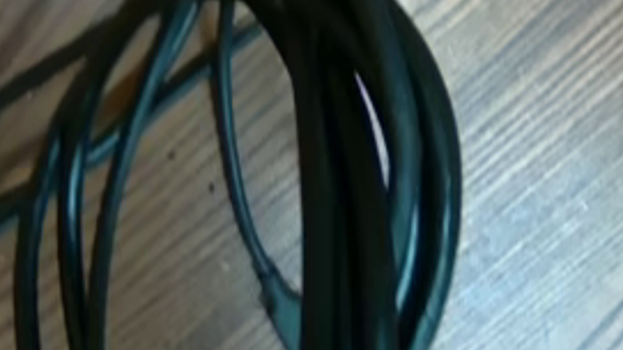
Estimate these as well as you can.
Please tell me whether pixel x=550, y=192 or pixel x=104, y=201 is farther from the camera. Reply in plain English. Of pixel x=550, y=192 and pixel x=104, y=201, the one farther from the camera is pixel x=550, y=192.
What's the range from the camera to pixel x=522, y=254 (cm)? Reply in plain English. Judging by eye, pixel x=522, y=254 is 24.7 centimeters from the camera.
How far is it from pixel x=580, y=8 over to pixel x=490, y=26 (cm)? Reply in plain English. The straight-line distance between pixel x=580, y=8 and pixel x=490, y=26 is 2.8 centimeters.
